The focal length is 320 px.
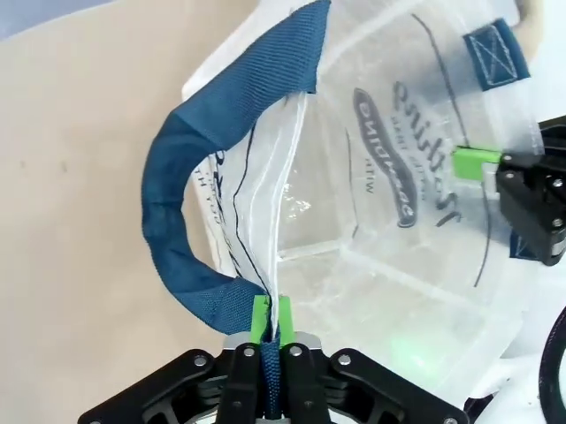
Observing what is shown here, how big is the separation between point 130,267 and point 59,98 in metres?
0.226

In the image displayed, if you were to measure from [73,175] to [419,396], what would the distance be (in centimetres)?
38.8

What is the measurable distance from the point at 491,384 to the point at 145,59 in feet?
2.908

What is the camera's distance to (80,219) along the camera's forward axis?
323 millimetres

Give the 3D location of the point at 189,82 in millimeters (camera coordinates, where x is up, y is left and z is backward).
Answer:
(175, 119, -342)

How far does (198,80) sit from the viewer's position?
0.335 meters

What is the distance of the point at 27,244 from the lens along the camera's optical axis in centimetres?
29.6

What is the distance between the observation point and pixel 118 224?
13.54 inches

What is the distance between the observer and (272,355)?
0.107 meters

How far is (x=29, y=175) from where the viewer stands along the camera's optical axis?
0.286 metres

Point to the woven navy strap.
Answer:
(164, 216)

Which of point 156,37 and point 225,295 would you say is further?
point 156,37

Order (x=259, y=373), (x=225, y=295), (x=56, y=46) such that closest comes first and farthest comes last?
(x=259, y=373), (x=225, y=295), (x=56, y=46)

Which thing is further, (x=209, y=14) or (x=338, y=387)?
(x=209, y=14)

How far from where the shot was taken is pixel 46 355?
318mm

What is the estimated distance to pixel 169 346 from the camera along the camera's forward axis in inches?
15.38

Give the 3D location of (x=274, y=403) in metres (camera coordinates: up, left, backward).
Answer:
(-0.060, 0.005, -0.099)
